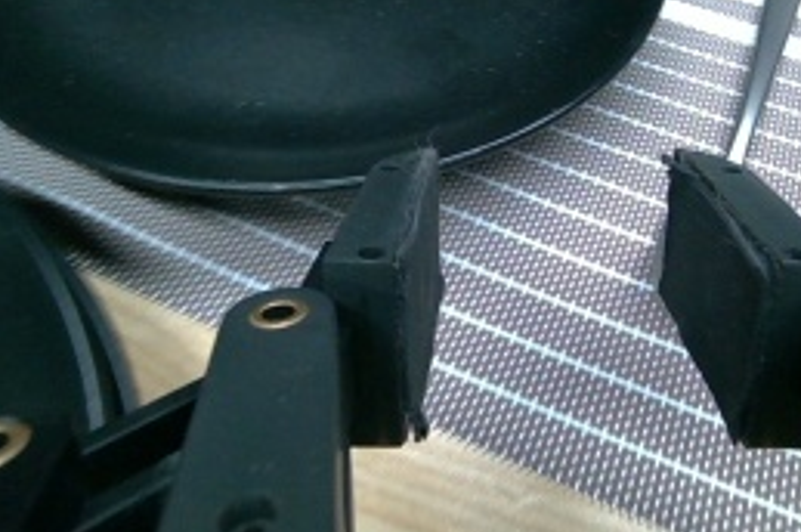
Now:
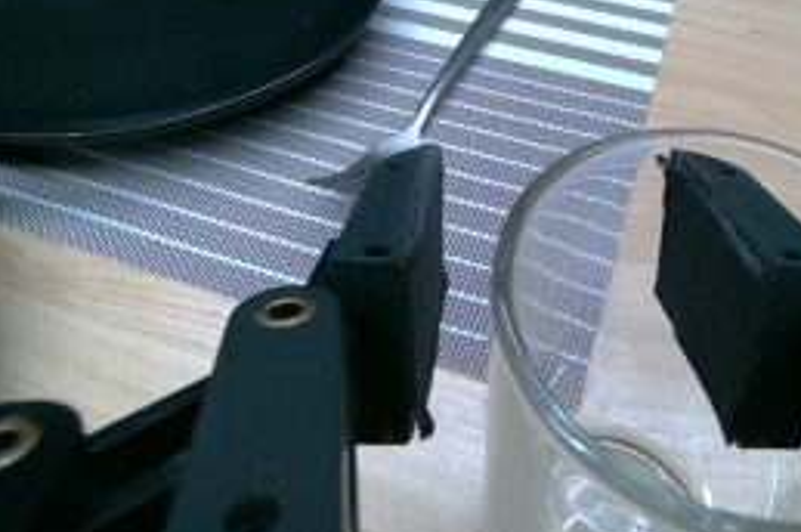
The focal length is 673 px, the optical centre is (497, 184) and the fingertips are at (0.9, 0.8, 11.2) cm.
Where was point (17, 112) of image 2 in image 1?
[167, 123]
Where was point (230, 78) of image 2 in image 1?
[456, 78]
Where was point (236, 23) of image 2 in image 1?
out of view
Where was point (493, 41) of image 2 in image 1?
[793, 37]
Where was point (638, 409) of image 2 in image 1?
out of view
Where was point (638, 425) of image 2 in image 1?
out of view
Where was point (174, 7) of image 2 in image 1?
out of view
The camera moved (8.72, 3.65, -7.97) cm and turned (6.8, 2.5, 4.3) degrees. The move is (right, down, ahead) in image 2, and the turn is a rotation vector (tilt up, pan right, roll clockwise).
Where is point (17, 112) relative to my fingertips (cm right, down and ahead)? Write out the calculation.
Match in image 1: (167, 123)
Lens distortion: small
Corrected for the turn = (167, 123) rotated by (-6.8, -2.5, -4.3) degrees = (130, 229)
Parallax in y = 229 − 112 = 117 px
Pixels from centre = 229 − 184 = 45 px
Depth = (focal length × move down − pixels from centre × move ahead) / parallax = (673 × 3.65 − 45 × (-7.97)) / 117 = (2456.45 − (-358.65)) / 117 = 2815.1 / 117 = 24.1 cm
Right of the camera ≈ -17.4 cm
Down from the camera ≈ -2.6 cm
From the fingertips = (right, down, depth) − fingertips = (-17.4, -2.6, 24.1) − (0.9, 0.8, 11.2) = (-18.3, -3.4, 12.9) cm
Would the fingertips close on that exact spot? no
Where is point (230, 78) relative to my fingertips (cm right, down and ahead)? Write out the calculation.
Match in image 1: (456, 78)
Lens distortion: small
Corrected for the turn = (456, 78) rotated by (-6.8, -2.5, -4.3) degrees = (422, 163)
Parallax in x = 422 − 230 = 192 px
Pixels from centre = 422 − 497 = -75 px
Depth = (focal length × move right − pixels from centre × move ahead) / parallax = (673 × 8.72 − (-75) × (-7.97)) / 192 = (5868.56 − 597.75) / 192 = 5270.81 / 192 = 27.5 cm
Right of the camera = (x − centre x) × depth / focal length = (230 − 497) × 27.5 / 673 = -10.9 cm
Down from the camera = (y − centre y) × depth / focal length = (78 − 184) × 27.5 / 673 = -4.3 cm
From the fingertips = (right, down, depth) − fingertips = (-10.9, -4.3, 27.5) − (0.9, 0.8, 11.2) = (-11.8, -5.1, 16.3) cm
Would the fingertips close on that exact spot? no
